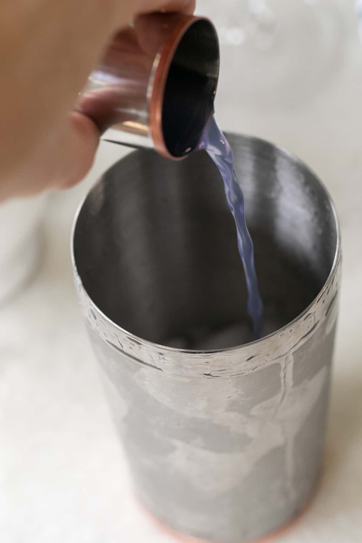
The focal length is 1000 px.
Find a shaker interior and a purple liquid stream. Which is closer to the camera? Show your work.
Shaker interior: pixel (195, 241), depth ~ 36.5 cm
Purple liquid stream: pixel (237, 213), depth ~ 31.5 cm
Depths: 31.5 < 36.5
Answer: purple liquid stream
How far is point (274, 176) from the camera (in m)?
0.325
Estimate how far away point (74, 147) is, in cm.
25.7
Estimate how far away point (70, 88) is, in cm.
23.2
